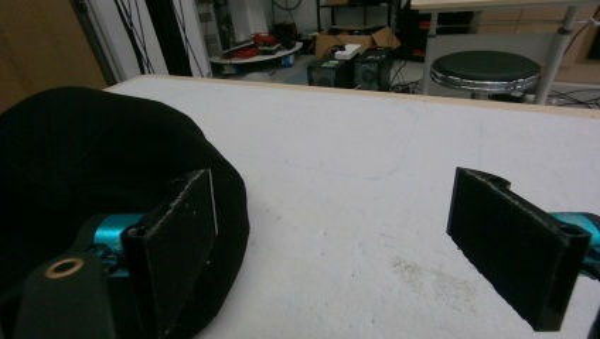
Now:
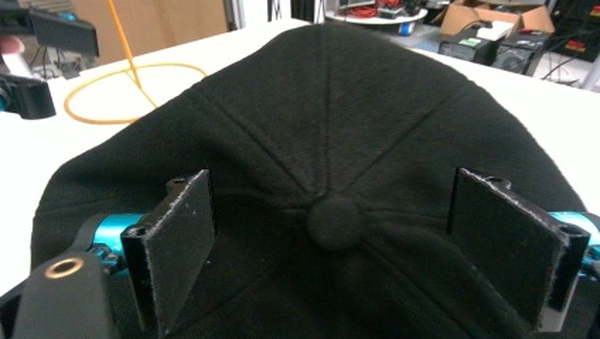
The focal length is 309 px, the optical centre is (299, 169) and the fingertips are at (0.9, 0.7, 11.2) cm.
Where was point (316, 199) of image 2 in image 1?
[42, 187]
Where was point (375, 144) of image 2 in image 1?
[82, 150]
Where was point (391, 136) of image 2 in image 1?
[92, 143]
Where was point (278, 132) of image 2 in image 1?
[16, 156]
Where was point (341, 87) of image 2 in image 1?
[58, 123]
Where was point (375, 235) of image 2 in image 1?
[87, 198]
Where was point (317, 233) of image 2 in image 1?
[43, 204]
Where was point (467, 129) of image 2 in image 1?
[138, 131]
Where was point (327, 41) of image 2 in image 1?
[49, 98]
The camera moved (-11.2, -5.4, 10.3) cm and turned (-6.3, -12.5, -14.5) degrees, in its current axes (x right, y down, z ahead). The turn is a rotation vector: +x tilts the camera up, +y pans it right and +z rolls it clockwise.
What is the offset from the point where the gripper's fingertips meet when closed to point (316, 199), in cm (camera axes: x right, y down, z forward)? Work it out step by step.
Match in image 1: (42, 187)
Lens distortion: small
Without the rotation = (42, 187) rotated by (6.3, 12.5, 14.5) degrees = (145, 104)
Disparity in x = 145 - 316 = -171 px
Pixels from centre = 145 - 299 = -154 px
Depth = (focal length * move right - pixels from centre * move ahead) / disparity = (309 * (-11.2) - (-154) * 10.3) / (-171) = (-3460.8 - (-1586.2)) / (-171) = -1874.6 / (-171) = 11.0 cm
Right of the camera = (x - centre x) * depth / focal length = (316 - 299) * 11.0 / 309 = 0.6 cm
Down from the camera = (y - centre y) * depth / focal length = (199 - 169) * 11.0 / 309 = 1.1 cm
From the fingertips = (right, down, depth) - fingertips = (0.6, 1.1, 11.0) - (0.9, 0.7, 11.2) = (-0.3, 0.4, -0.2) cm
Would the fingertips close on that exact spot? yes
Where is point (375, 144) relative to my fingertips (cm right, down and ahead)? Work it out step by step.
Match in image 1: (82, 150)
Lens distortion: small
Without the rotation = (82, 150) rotated by (6.3, 12.5, 14.5) degrees = (181, 79)
Disparity in x = 181 - 375 = -194 px
Pixels from centre = 181 - 299 = -118 px
Depth = (focal length * move right - pixels from centre * move ahead) / disparity = (309 * (-11.2) - (-118) * 10.3) / (-194) = (-3460.8 - (-1215.4)) / (-194) = -2245.4 / (-194) = 11.6 cm
Right of the camera = (x - centre x) * depth / focal length = (375 - 299) * 11.6 / 309 = 2.9 cm
Down from the camera = (y - centre y) * depth / focal length = (144 - 169) * 11.6 / 309 = -0.9 cm
From the fingertips = (right, down, depth) - fingertips = (2.9, -0.9, 11.6) - (0.9, 0.7, 11.2) = (2.0, -1.6, 0.4) cm
Would the fingertips close on that exact spot? maybe
